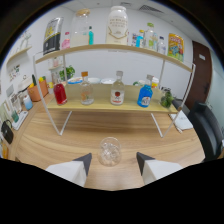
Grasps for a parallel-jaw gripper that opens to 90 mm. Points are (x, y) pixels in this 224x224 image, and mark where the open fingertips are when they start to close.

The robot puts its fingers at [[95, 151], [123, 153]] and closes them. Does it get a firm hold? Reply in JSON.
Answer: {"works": true}

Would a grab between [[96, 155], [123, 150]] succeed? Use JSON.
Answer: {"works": true}

